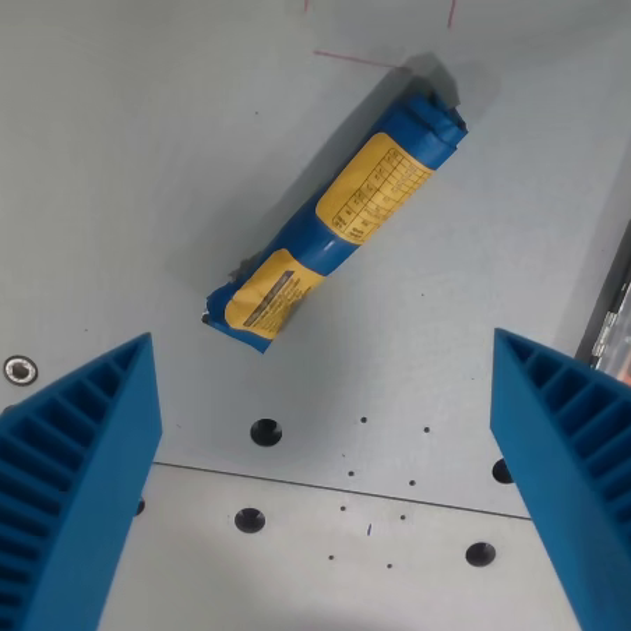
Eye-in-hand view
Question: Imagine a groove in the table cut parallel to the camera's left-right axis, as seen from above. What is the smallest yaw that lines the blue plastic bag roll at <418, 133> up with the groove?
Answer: 50°

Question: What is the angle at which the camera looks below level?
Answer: 67°

